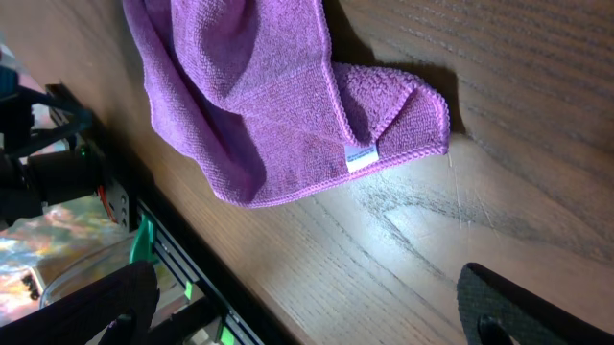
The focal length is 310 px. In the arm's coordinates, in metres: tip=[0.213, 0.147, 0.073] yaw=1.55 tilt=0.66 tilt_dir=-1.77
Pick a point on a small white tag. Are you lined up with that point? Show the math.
Small white tag: pixel (361, 156)
Spot straight below the gripper: (407, 197)
Gap right in the image ~ -0.024 m
Gap up in the image ~ 0.018 m
Image right, in the arm's axes = (cos(yaw), sin(yaw)) = (cos(1.55), sin(1.55)) = (0.021, 1.000)
Image up, in the arm's axes = (-sin(yaw), cos(yaw)) = (-1.000, 0.021)
Move = gap right * image right + gap up * image up = -0.024 * (0.021, 1.000) + 0.018 * (-1.000, 0.021) = (-0.019, -0.024) m
Goal = tip + move = (0.213, 0.147) + (-0.019, -0.024) = (0.194, 0.123) m
Distance to move = sqrt((-0.019)**2 + (-0.024)**2) = 0.031 m
Lined up (within 0.02 m)? 0.031 >= 0.02, so no
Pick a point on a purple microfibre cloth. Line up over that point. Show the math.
Purple microfibre cloth: pixel (263, 108)
Spot straight below the gripper: (407, 197)
Gap right in the image ~ -0.078 m
Gap up in the image ~ 0.041 m
Image right, in the arm's axes = (cos(yaw), sin(yaw)) = (cos(1.55), sin(1.55)) = (0.021, 1.000)
Image up, in the arm's axes = (-sin(yaw), cos(yaw)) = (-1.000, 0.021)
Move = gap right * image right + gap up * image up = -0.078 * (0.021, 1.000) + 0.041 * (-1.000, 0.021) = (-0.043, -0.077) m
Goal = tip + move = (0.213, 0.147) + (-0.043, -0.077) = (0.170, 0.070) m
Distance to move = sqrt((-0.043)**2 + (-0.077)**2) = 0.088 m
Lined up to begin with (within 0.02 m)? 0.088 >= 0.02, so no
